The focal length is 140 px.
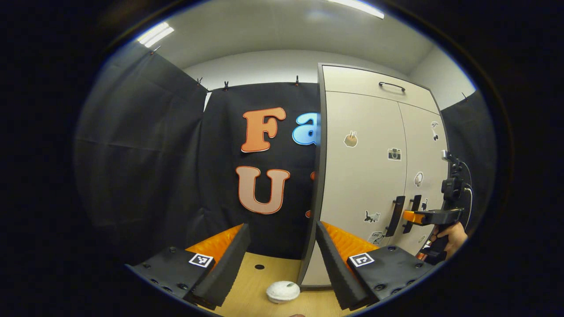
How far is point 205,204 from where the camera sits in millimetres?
777

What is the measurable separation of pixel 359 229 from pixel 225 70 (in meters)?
2.116

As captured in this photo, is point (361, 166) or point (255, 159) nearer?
point (361, 166)

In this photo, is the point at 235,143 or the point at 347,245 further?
the point at 235,143

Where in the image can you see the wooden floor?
[246, 299]

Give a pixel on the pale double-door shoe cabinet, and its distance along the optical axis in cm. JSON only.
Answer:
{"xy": [361, 176], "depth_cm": 33.0}

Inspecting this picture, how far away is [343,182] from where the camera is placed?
1.117ft

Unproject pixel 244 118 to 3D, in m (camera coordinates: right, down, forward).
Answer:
(-0.251, -0.316, 0.887)

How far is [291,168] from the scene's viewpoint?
2.675 ft

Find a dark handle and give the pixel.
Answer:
(391, 86)

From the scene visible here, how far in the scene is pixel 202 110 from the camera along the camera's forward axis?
0.829 m

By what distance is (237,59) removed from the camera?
139.4 centimetres

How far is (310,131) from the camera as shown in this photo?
0.817m

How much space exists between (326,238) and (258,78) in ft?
5.527

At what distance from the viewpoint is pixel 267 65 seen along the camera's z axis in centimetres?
130.8

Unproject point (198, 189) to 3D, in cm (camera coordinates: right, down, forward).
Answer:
(-53.4, 21.2, 77.5)

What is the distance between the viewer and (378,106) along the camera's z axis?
334mm

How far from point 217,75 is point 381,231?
2177mm

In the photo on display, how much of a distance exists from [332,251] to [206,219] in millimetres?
937

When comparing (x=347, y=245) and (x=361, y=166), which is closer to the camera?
(x=347, y=245)
